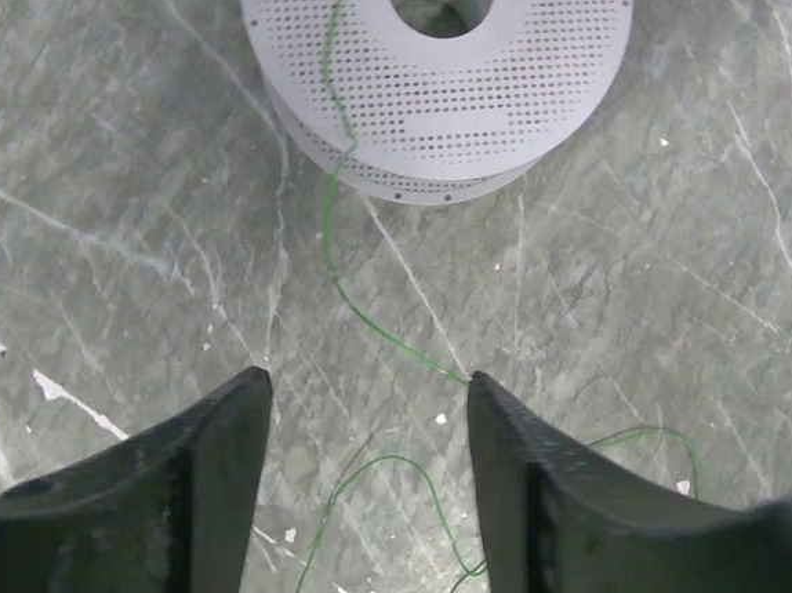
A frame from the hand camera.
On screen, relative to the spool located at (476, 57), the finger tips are lower.
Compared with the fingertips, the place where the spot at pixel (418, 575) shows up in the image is lower.
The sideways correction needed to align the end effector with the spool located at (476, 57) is 4.7 cm right.
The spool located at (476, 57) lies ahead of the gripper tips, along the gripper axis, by 20.6 cm.
